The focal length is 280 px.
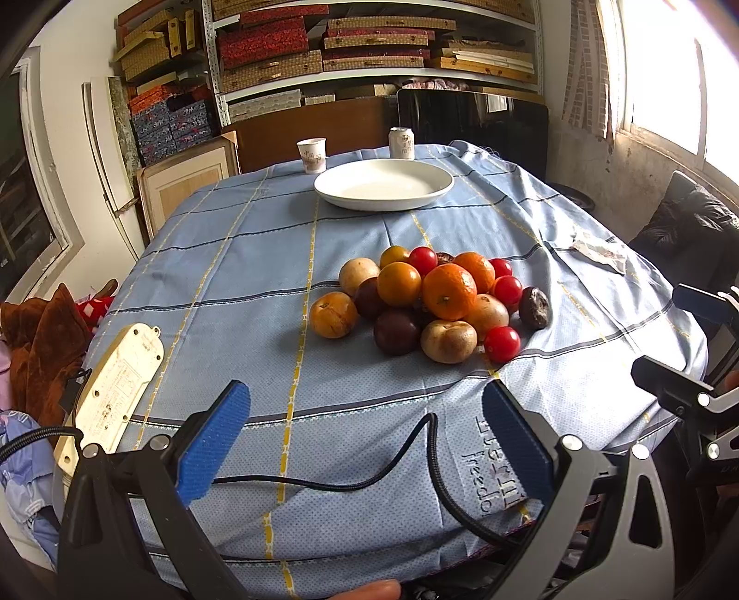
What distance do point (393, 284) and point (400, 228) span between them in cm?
19.9

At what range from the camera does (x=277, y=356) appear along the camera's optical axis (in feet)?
0.82

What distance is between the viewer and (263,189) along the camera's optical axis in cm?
60.5

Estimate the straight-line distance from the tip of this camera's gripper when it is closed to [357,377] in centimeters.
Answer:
9.0

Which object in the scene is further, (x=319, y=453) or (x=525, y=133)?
(x=525, y=133)

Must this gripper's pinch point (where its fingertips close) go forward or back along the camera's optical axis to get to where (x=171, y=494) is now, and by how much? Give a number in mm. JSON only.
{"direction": "back", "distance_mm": 88}

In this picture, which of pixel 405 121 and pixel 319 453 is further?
pixel 405 121

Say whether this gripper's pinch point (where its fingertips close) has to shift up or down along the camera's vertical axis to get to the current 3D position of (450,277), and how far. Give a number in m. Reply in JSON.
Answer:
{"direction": "up", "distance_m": 0.056}

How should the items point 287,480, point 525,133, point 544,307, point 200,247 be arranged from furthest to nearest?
point 525,133 → point 200,247 → point 544,307 → point 287,480

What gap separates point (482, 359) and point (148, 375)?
1.058ft

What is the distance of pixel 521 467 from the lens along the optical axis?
6.9cm

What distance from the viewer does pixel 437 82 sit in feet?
3.96

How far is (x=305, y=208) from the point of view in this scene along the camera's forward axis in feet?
1.59

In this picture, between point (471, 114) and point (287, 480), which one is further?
point (471, 114)

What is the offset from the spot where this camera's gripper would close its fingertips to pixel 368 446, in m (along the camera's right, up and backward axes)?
(0.002, -0.055, -0.034)

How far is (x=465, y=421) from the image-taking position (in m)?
0.17

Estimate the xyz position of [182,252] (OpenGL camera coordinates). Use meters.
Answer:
(-0.321, 0.091, -0.418)

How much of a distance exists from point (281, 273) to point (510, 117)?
1.64 m

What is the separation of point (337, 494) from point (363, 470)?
0.02 metres

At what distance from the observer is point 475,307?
228 millimetres

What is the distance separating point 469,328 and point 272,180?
64.3 cm

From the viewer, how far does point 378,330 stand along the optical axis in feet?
0.76

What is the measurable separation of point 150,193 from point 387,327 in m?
1.70

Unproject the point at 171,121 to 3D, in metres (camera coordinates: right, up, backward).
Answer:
(-1.117, 1.055, -1.089)

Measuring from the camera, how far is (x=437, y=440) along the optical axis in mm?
159

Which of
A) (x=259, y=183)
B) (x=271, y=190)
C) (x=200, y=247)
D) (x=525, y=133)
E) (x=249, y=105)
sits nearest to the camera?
(x=200, y=247)

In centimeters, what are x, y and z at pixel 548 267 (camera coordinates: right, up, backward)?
(22.6, 4.6, -29.7)
